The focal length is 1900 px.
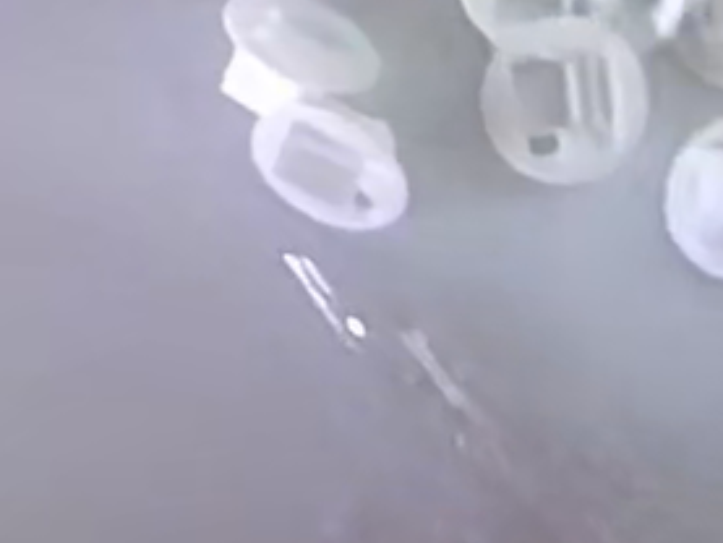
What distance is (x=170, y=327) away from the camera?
1.274 feet

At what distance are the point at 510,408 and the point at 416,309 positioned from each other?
0.028 meters

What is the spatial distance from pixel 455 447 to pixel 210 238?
66 millimetres

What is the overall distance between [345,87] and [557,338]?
67 mm

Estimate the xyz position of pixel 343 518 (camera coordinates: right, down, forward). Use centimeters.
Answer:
(-0.4, 4.9, 37.8)

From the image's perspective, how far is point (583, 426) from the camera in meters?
0.385

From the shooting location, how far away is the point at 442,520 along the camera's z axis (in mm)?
379

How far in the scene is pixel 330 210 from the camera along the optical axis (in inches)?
15.28

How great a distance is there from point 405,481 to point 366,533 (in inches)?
0.52

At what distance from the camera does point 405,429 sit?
0.383 meters

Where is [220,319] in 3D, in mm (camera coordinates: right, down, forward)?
(-29, 10, 387)

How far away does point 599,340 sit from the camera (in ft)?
1.273

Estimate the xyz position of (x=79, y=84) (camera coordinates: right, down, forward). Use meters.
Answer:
(-0.059, -0.039, 0.396)

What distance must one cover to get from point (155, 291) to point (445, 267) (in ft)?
0.196

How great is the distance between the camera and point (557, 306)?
1.274 ft

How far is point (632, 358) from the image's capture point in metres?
0.388

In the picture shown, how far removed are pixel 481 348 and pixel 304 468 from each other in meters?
0.044

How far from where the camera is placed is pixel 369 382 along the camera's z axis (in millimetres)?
384
